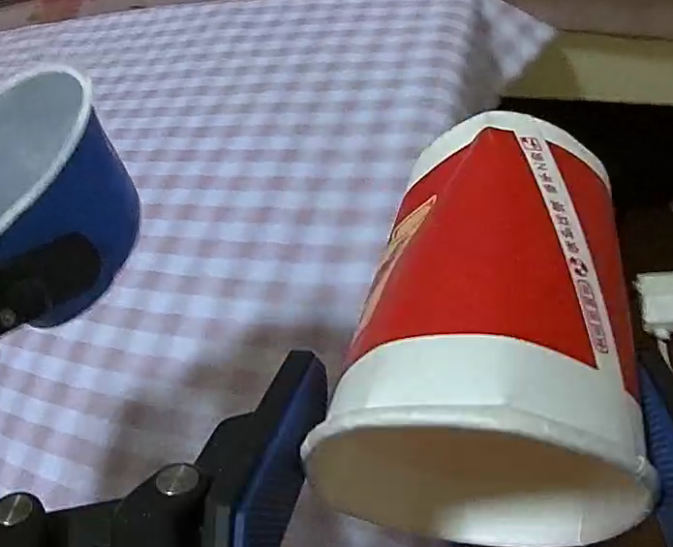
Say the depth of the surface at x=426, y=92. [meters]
0.429 metres
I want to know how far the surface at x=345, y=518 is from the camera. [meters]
0.243 metres
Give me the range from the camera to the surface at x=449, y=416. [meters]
0.076 metres
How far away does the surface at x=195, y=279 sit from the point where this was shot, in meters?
0.355 metres
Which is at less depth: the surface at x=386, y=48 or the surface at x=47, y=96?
the surface at x=47, y=96
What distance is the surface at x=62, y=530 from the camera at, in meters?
0.077 metres
